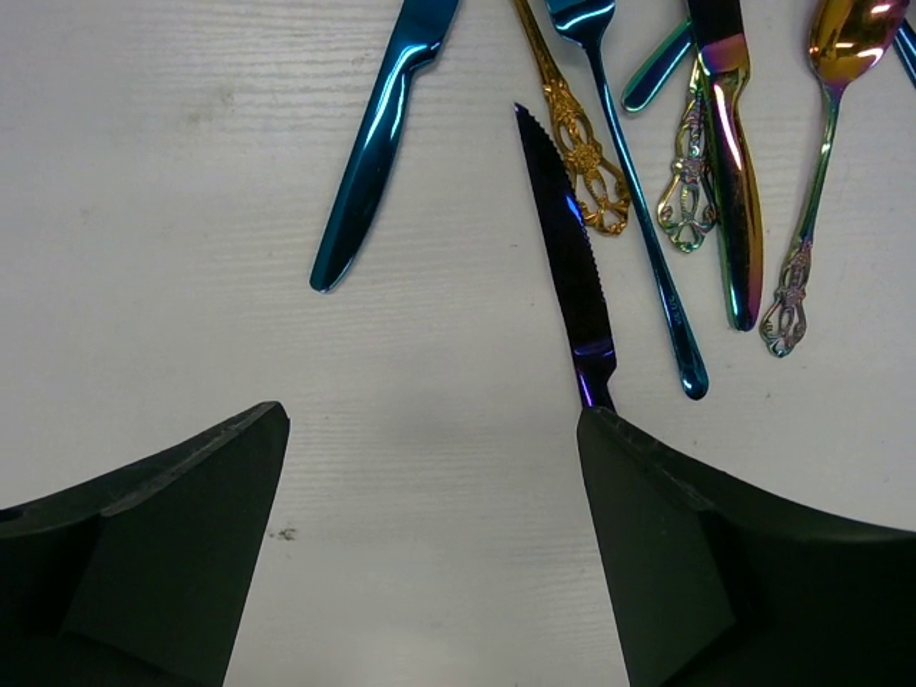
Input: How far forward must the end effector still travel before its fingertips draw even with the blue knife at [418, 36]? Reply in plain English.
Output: About 14.5 centimetres.
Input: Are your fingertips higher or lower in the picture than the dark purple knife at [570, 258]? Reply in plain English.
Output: The fingertips are lower in the picture.
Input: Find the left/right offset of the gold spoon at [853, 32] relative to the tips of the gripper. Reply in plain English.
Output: 15.7 centimetres to the right, roughly.
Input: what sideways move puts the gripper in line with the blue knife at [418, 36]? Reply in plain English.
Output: For the blue knife at [418, 36]: 0.8 centimetres to the left.
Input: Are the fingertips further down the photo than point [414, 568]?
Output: No.
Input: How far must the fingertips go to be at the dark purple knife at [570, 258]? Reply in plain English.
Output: Distance is 11.7 centimetres.
